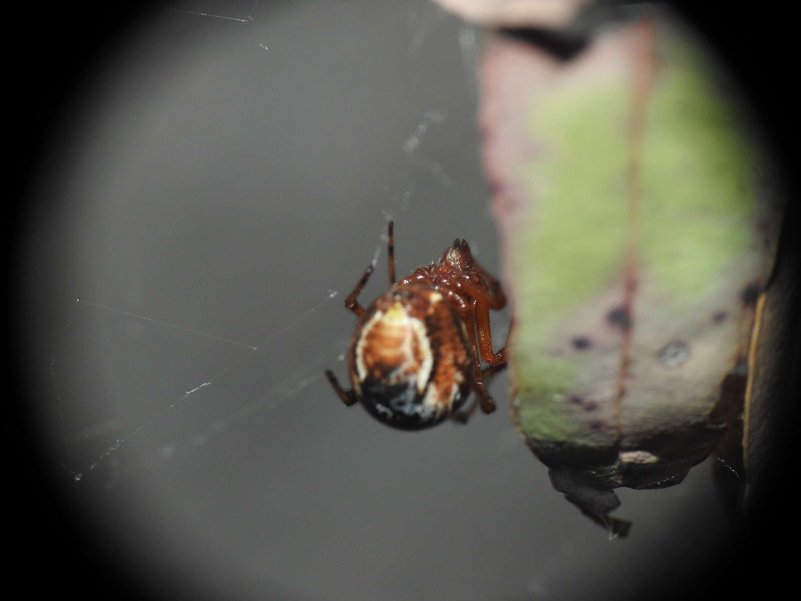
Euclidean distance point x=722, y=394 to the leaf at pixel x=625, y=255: 6 mm
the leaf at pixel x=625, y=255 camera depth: 20 mm
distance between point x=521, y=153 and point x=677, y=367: 8 mm
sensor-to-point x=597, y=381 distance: 22 mm
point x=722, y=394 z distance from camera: 22 mm
